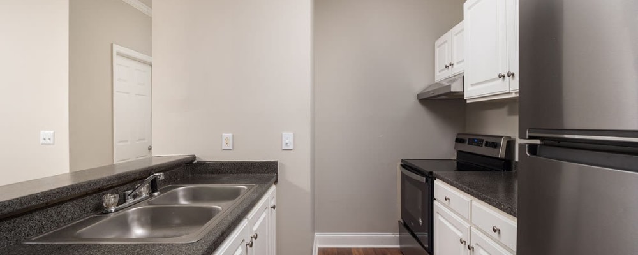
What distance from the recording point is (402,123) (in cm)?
277

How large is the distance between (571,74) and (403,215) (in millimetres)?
2210

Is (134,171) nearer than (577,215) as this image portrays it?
No

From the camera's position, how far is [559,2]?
649 millimetres

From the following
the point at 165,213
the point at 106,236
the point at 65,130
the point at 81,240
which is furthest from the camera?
the point at 65,130

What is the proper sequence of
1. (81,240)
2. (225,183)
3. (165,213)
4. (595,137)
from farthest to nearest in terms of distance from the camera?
(225,183) → (165,213) → (81,240) → (595,137)

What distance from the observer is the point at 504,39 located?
1602mm

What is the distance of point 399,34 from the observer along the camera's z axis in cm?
277

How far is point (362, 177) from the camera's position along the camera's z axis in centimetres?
279

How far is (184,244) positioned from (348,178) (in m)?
2.11

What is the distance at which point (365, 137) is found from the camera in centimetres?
279

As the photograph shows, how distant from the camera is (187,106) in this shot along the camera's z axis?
6.29 feet

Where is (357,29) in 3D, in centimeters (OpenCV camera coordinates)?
(39, -99, 279)

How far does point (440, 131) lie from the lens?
9.02 feet

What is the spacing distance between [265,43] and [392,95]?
1.43 meters

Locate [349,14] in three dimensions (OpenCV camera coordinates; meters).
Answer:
(0.30, -1.13, 2.79)

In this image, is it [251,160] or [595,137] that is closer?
[595,137]

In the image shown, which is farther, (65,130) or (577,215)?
(65,130)

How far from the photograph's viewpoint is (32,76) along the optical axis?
2.44 metres

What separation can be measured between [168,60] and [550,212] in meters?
2.13

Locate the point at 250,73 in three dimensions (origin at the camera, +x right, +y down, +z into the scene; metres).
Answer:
(-0.47, -0.37, 1.92)

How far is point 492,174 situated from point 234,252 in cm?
173

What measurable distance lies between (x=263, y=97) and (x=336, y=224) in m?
1.58
